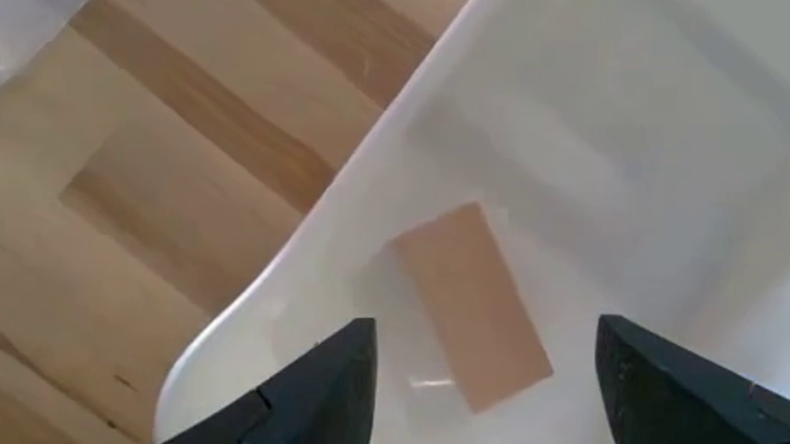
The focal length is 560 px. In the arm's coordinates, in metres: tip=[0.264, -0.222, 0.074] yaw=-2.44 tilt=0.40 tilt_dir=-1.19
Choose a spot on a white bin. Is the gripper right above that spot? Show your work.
White bin: at (706, 156)
Going straight down, the gripper lands at: (438, 303)
Gap right in the picture ~ 0.099 m
Gap up in the picture ~ 0.052 m
Picture right, in the arm's axes = (cos(yaw), sin(yaw)) = (cos(-2.44), sin(-2.44)) = (-0.764, -0.645)
Picture up, in the arm's axes = (-sin(yaw), cos(yaw)) = (0.645, -0.764)
Move = gap right * picture right + gap up * picture up = 0.099 * (-0.764, -0.645) + 0.052 * (0.645, -0.764) = (-0.042, -0.104) m
Target = tip + move = (0.264, -0.222) + (-0.042, -0.104) = (0.222, -0.326) m
Length of the move = sqrt((-0.042)**2 + (-0.104)**2) = 0.112 m
Lined up (within 0.02 m)? 0.112 >= 0.02, so no
